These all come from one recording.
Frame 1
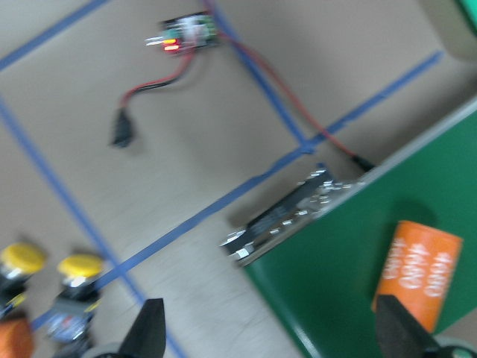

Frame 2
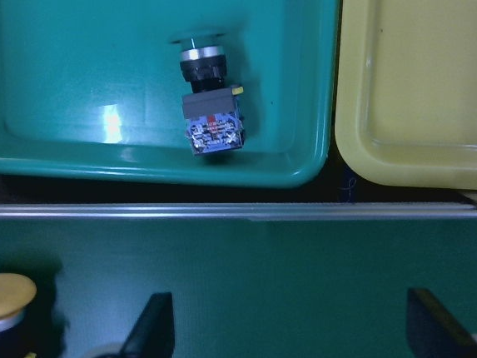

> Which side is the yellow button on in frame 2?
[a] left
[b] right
[a] left
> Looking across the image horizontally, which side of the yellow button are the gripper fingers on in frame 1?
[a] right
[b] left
[a] right
